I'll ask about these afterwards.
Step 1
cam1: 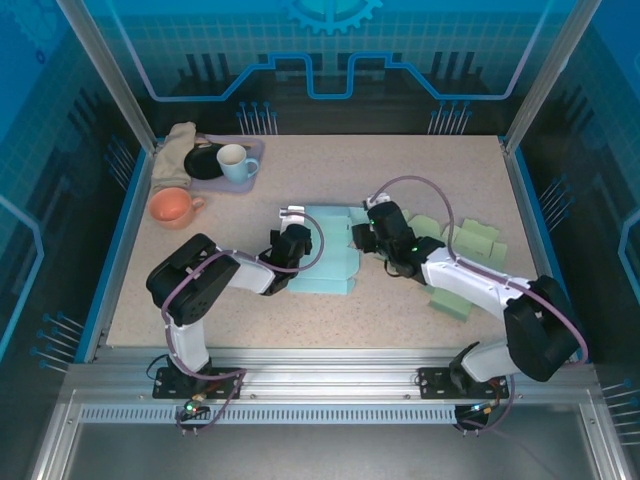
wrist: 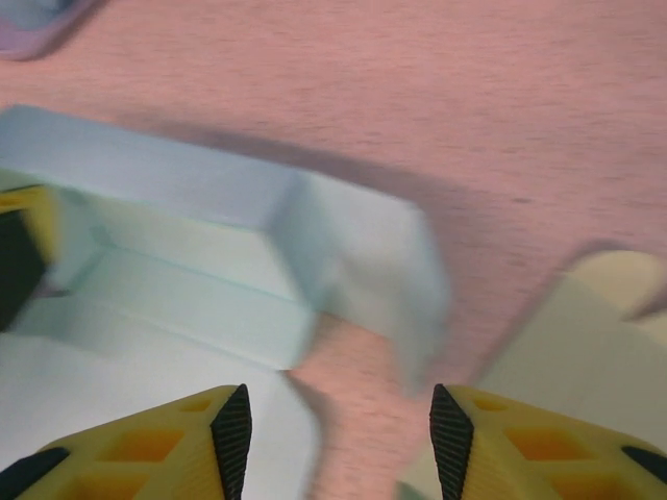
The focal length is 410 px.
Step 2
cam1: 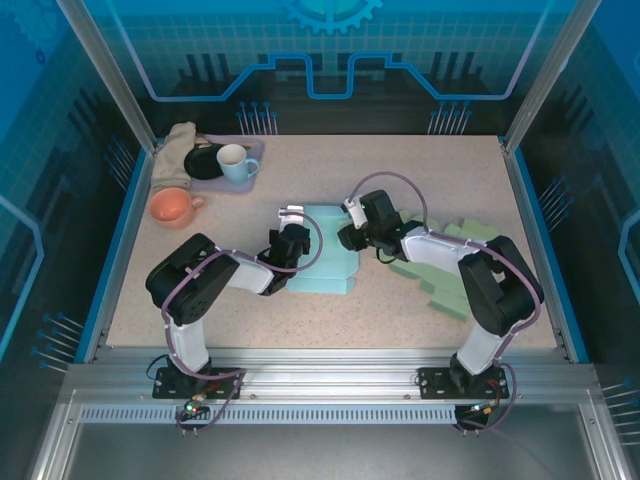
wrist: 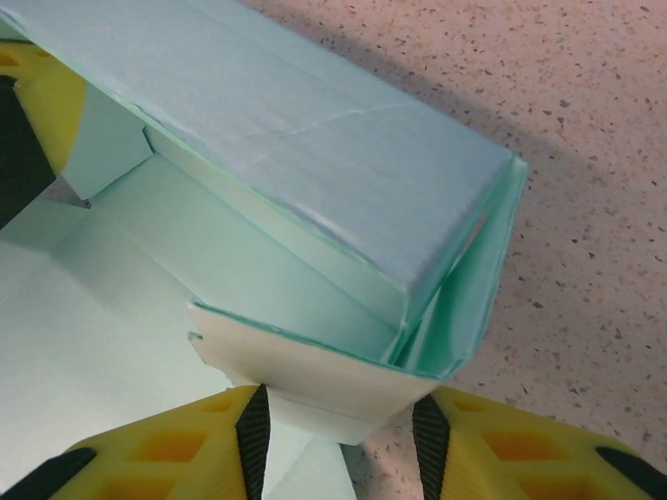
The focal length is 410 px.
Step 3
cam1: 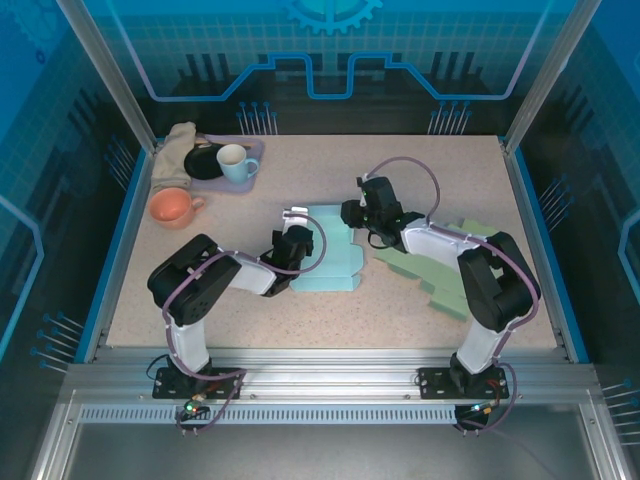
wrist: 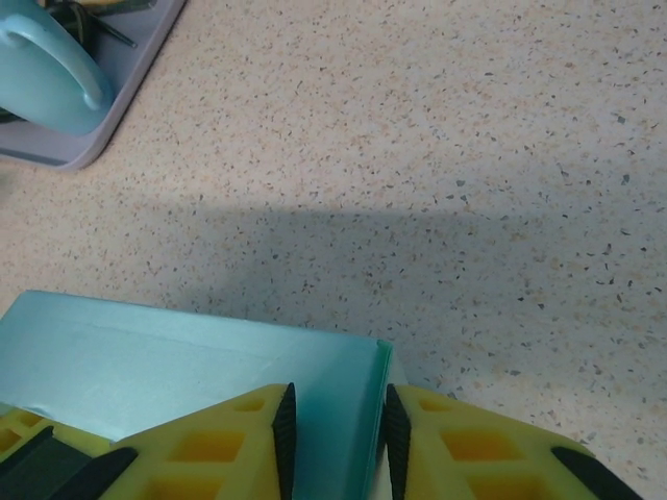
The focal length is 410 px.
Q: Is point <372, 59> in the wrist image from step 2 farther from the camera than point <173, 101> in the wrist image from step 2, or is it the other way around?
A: point <372, 59> in the wrist image from step 2
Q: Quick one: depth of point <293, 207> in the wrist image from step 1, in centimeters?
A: 15.6
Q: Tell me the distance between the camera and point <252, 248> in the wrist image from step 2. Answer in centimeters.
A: 17.7
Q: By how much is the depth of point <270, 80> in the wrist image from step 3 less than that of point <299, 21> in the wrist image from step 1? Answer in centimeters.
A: 5.0
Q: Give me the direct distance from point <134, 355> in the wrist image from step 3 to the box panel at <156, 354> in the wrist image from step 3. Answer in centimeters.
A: 0.8
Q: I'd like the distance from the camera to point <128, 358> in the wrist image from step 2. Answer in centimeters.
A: 16.8
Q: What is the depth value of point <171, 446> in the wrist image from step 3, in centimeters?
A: 6.4
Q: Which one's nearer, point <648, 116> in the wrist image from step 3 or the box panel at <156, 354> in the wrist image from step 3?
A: box panel at <156, 354> in the wrist image from step 3
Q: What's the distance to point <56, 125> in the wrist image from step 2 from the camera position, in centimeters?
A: 12.7
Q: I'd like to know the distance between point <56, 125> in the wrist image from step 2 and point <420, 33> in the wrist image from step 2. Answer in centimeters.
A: 16.8
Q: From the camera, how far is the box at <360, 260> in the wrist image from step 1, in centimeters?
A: 18.9
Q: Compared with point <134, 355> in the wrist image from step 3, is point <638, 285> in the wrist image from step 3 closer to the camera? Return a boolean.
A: False
